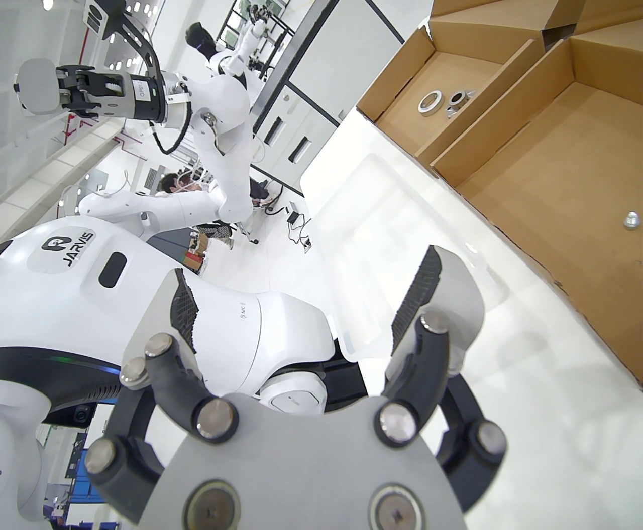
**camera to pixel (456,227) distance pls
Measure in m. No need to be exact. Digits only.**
0.35

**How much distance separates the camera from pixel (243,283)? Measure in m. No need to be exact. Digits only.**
2.96

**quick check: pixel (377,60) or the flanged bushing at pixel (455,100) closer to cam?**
flanged bushing at pixel (455,100)

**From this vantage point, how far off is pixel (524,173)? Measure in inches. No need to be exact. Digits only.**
11

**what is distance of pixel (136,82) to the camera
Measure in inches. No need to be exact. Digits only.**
12

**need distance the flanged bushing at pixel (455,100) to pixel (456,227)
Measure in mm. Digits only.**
250

